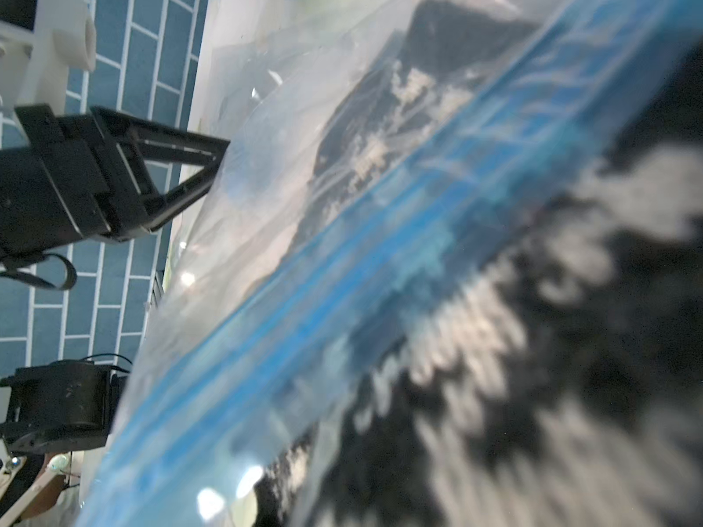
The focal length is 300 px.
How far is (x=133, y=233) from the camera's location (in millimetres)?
184

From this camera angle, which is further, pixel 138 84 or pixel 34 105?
pixel 138 84

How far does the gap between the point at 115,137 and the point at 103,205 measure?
0.116 ft

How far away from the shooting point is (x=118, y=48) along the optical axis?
480mm

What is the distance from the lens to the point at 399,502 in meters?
0.055

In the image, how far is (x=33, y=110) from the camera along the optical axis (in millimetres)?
149

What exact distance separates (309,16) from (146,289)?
1.914 feet

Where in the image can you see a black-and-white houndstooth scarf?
[608,341]

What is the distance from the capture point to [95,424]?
1.089ft

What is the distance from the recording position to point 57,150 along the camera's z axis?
0.154m

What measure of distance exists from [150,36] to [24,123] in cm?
46.7

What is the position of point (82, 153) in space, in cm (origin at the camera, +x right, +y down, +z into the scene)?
(-13.5, -5.1, 16.0)

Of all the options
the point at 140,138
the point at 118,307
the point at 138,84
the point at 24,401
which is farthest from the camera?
the point at 118,307

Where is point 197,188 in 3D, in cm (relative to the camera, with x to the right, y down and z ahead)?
(-10.1, -4.6, 20.5)

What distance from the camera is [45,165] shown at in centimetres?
15.2

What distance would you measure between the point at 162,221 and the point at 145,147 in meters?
0.041

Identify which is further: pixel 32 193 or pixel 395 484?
pixel 32 193

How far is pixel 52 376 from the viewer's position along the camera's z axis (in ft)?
1.084
